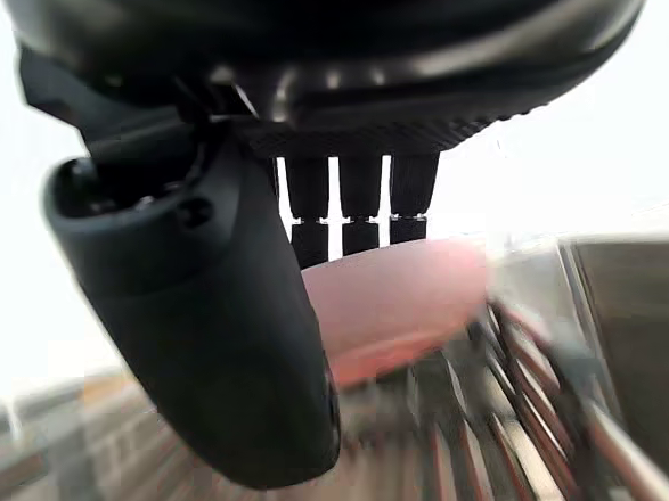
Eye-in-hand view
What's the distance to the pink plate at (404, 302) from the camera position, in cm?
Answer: 9.8 cm.
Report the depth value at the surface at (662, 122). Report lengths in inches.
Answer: 14.1 in.
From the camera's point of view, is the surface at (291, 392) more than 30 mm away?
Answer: Yes.
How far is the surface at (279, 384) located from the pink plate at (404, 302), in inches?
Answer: 1.8 in.
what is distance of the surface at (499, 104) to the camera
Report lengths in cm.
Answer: 5.5 cm.
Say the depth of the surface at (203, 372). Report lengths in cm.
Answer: 5.9 cm.
